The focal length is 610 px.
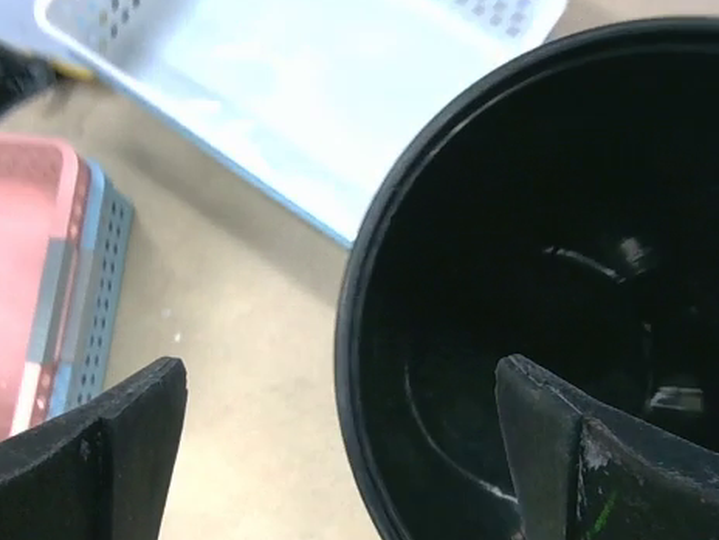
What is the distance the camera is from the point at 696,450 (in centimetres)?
8.7

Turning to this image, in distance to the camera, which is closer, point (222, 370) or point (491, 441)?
point (491, 441)

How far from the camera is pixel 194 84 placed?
488 mm

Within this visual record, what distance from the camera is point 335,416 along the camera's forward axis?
46.9cm

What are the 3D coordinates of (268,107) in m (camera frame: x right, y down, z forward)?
(-0.071, -0.126, 0.481)

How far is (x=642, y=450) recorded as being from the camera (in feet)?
0.280

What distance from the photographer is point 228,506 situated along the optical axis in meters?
0.461

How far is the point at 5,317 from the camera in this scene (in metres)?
0.480

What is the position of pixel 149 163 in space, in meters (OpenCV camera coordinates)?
(-0.178, -0.090, 0.516)

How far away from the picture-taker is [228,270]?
19.48 inches

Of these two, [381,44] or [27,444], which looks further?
[381,44]

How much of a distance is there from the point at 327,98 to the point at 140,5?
0.543ft

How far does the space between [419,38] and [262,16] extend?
126 mm

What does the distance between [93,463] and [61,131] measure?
0.509 meters

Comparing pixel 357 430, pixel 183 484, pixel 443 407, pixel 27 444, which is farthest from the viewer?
pixel 183 484

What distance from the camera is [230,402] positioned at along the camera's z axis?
1.560 feet

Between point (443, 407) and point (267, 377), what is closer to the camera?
point (443, 407)

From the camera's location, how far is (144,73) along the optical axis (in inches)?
19.43

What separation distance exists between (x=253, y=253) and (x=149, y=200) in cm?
10.1

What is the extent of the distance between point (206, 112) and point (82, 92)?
0.438ft

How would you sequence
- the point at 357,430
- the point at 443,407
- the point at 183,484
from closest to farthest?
the point at 357,430 → the point at 443,407 → the point at 183,484

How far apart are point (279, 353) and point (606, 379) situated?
0.787 ft

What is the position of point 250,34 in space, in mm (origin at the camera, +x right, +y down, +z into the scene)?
(-87, -186, 490)
